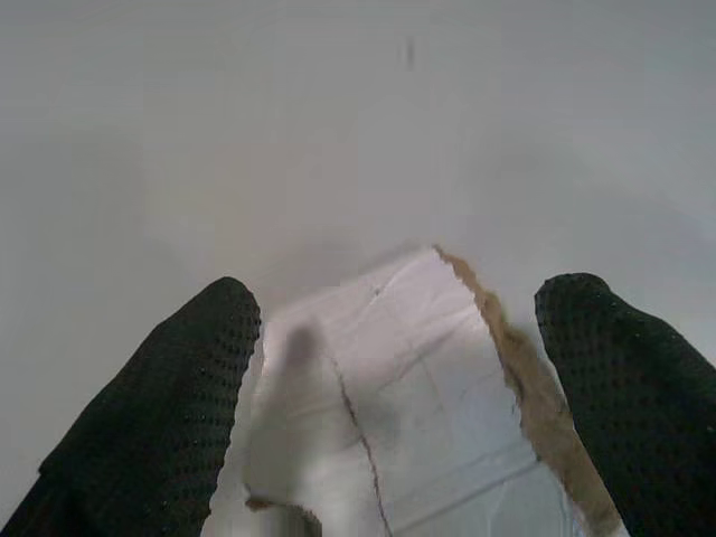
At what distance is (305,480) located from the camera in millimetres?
113

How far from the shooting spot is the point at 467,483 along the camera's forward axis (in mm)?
110

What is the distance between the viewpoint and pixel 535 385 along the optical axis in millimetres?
121

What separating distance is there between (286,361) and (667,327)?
3.74 inches

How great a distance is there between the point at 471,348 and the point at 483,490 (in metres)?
0.037

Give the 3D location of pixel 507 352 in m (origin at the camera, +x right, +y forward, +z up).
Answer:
(0.041, 0.128, -0.024)

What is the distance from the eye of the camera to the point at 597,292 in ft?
0.272

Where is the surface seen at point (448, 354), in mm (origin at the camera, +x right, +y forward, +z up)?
(24, 130, -24)

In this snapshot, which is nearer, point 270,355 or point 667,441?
point 667,441

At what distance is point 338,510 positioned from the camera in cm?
10.9

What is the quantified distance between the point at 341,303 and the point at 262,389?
3.5cm

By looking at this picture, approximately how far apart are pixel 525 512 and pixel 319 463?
50 mm

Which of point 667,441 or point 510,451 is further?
point 510,451

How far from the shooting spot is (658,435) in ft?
0.205

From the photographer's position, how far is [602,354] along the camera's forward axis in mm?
76

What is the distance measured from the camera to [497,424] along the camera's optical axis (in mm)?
117

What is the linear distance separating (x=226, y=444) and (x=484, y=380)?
2.89 inches

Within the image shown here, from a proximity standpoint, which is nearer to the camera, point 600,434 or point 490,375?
point 600,434

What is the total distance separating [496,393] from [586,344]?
0.149ft

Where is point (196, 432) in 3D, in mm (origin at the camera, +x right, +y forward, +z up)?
(-24, 66, -24)

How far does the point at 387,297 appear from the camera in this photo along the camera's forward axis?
144mm
